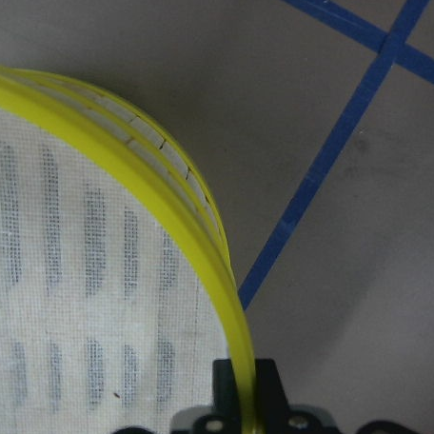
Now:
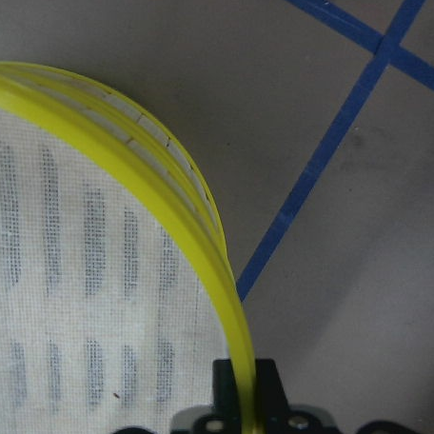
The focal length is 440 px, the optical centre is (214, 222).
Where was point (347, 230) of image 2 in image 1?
[353, 238]
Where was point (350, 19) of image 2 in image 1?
[351, 17]
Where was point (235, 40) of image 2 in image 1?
[230, 43]
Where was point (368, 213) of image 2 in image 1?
[376, 220]
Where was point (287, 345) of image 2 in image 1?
[293, 355]
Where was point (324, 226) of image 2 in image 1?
[328, 233]
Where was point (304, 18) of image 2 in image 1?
[301, 18]
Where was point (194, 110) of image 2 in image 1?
[189, 116]
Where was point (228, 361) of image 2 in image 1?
on the gripper
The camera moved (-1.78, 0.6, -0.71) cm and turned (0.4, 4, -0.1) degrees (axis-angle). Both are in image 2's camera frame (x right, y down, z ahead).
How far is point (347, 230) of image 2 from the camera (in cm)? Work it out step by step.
Match in image 1: (353, 238)
Lens distortion: small
With the camera's turn undone = (353, 238) rotated by (-0.4, -4, 0.1) degrees = (320, 241)
Shift in x = 320 − 347 = -27 px
Pixels from centre = 320 − 214 = 106 px
Depth = (focal length × move right − pixels from centre × move ahead) ÷ shift = (440 × (-1.78) − 106 × (-0.71)) ÷ (-27) = (-783.2 − (-75.26)) ÷ (-27) = -707.94 ÷ (-27) = 26.2 cm
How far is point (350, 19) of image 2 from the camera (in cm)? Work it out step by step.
Match in image 1: (351, 17)
Lens distortion: small
With the camera's turn undone = (351, 17) rotated by (-0.4, -4, 0.1) degrees = (318, 25)
Shift in x = 318 − 350 = -32 px
Pixels from centre = 318 − 214 = 104 px
Depth = (focal length × move right − pixels from centre × move ahead) ÷ shift = (440 × (-1.78) − 104 × (-0.71)) ÷ (-32) = (-783.2 − (-73.84)) ÷ (-32) = -709.36 ÷ (-32) = 22.2 cm
